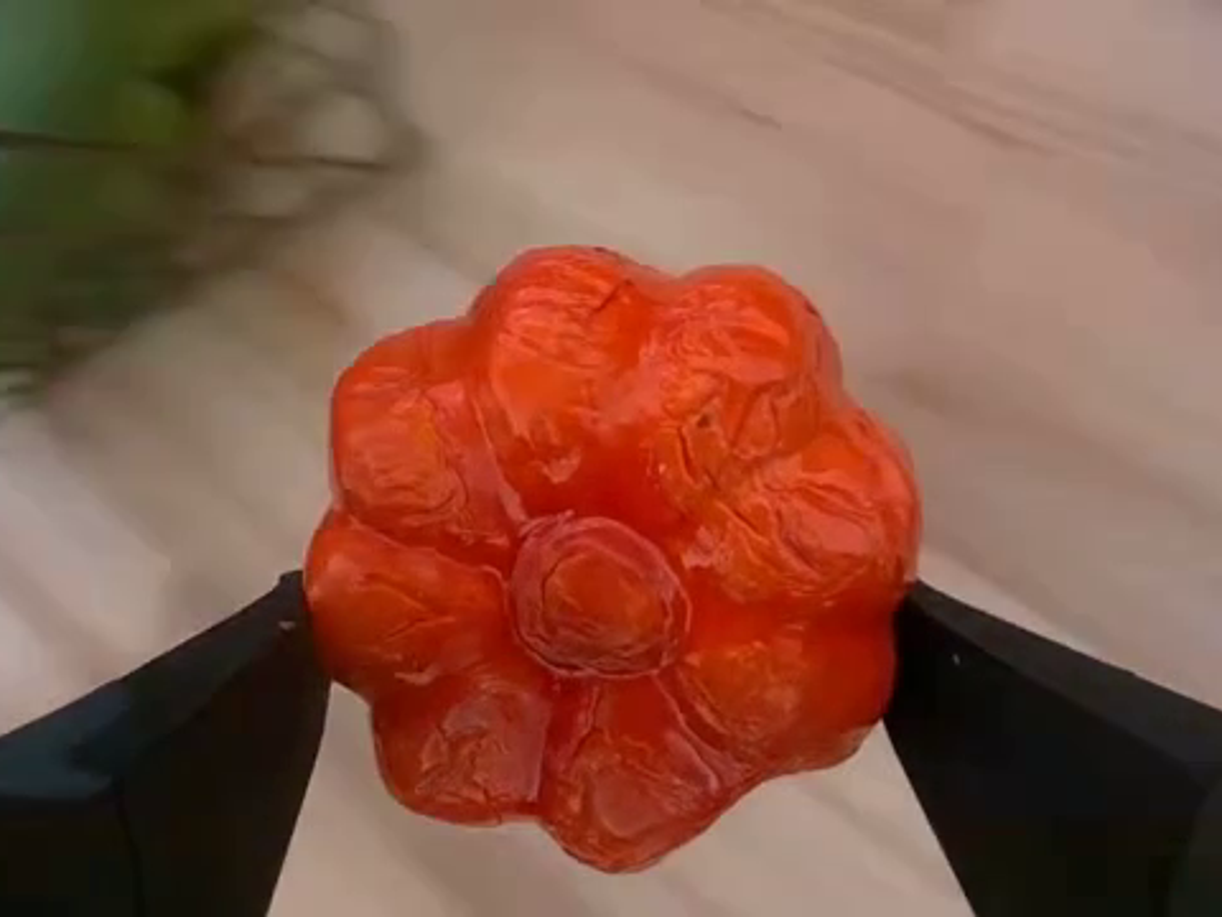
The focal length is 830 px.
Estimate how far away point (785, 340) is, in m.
0.085
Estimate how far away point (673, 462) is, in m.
0.084
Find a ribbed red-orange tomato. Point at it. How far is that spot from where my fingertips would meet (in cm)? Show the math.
Where the fingertips would meet: pixel (612, 605), depth ~ 10.9 cm
Ribbed red-orange tomato: pixel (607, 554), depth ~ 8.6 cm
Ahead = object depth - fingertip depth = 8.6 - 10.9 = -2.3 cm
Right of the fingertips ~ -0.3 cm
Down from the fingertips ~ -0.9 cm
Distance = sqrt(ahead**2 + right**2 + down**2) = sqrt((-2.3)**2 + (-0.3)**2 + (-0.9)**2) = 2.5 cm
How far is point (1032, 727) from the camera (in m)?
0.075
